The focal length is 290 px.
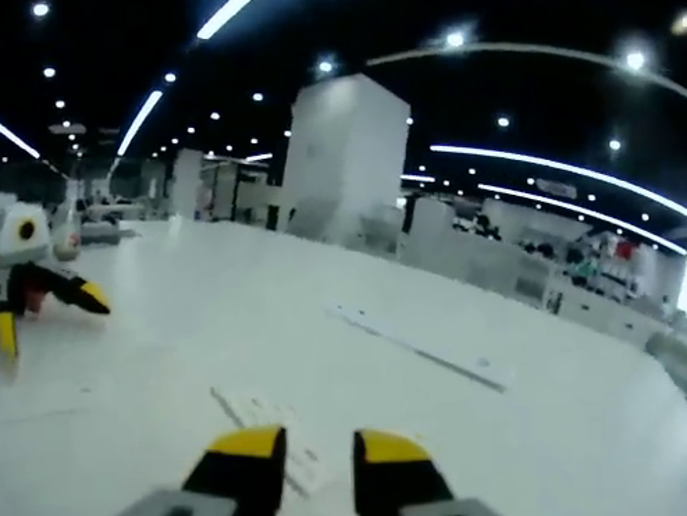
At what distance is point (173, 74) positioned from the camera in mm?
2630

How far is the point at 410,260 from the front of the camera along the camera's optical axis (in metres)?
1.17

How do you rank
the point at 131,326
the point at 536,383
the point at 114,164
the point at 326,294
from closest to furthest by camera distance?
the point at 131,326
the point at 536,383
the point at 326,294
the point at 114,164

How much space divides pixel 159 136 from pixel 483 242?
5.95m

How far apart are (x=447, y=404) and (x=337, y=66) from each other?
11.690 ft

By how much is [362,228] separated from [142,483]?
2592 millimetres

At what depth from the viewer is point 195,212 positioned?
568.6cm

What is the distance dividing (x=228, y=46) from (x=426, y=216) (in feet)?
9.08

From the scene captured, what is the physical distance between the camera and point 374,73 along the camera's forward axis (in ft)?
9.74

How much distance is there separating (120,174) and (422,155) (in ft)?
19.64

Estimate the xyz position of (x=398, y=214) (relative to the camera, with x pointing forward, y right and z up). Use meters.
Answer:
(2.500, 0.478, 0.378)

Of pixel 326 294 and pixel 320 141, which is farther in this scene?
pixel 320 141

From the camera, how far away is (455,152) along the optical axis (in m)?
4.73

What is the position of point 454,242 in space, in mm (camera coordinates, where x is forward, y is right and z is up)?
(1072, 425, 66)

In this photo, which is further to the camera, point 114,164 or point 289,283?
point 114,164

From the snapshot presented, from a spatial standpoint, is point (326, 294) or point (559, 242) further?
point (559, 242)

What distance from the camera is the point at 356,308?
1.507 ft

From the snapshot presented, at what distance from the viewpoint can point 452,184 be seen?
5117mm

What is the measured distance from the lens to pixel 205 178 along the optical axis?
5.63 meters

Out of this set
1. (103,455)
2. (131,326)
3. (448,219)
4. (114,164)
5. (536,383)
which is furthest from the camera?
(114,164)

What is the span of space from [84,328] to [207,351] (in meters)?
0.15

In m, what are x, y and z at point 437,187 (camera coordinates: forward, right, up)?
(5.210, 1.769, 1.353)

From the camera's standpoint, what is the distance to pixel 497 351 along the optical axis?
37.0 cm
